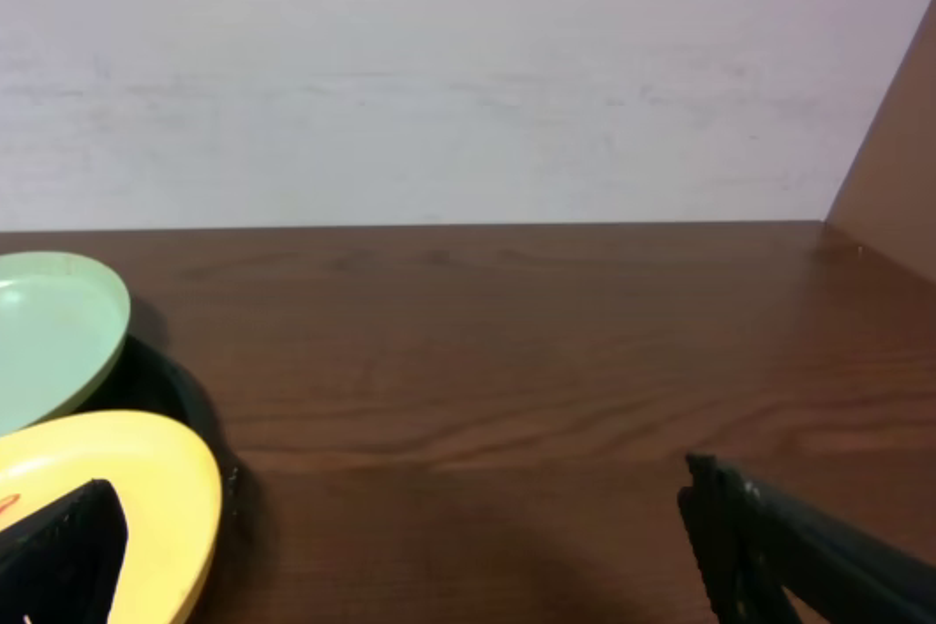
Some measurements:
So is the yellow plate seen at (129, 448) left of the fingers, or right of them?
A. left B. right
A
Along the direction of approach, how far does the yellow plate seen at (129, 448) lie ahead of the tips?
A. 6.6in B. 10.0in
A
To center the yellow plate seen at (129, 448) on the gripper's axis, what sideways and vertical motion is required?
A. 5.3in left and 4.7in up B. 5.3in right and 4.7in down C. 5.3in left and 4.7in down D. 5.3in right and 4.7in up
C
